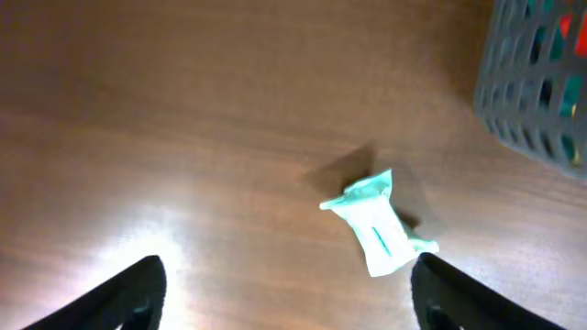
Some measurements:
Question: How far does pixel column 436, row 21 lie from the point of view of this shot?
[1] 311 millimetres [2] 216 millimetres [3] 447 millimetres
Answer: 1

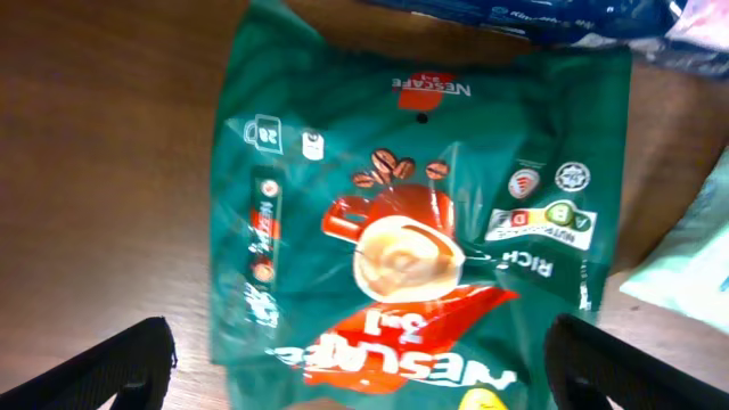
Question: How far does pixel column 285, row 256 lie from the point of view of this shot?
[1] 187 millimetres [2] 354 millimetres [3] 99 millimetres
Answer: 1

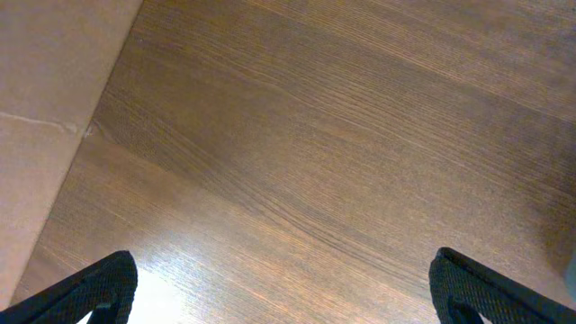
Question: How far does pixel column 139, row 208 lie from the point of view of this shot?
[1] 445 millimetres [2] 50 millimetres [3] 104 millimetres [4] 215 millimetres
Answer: 1

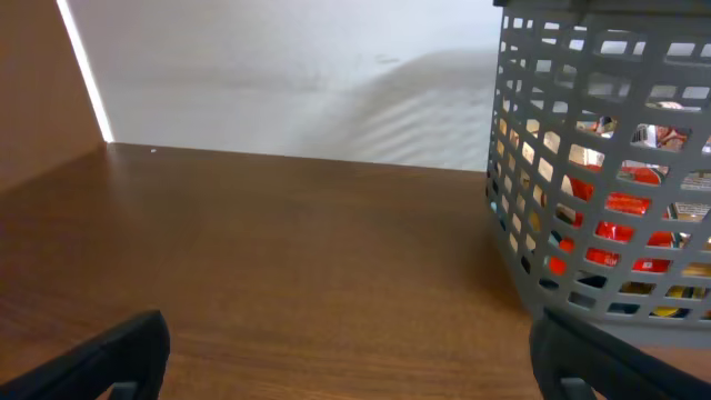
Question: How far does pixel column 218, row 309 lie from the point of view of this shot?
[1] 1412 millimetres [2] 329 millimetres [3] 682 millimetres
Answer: 2

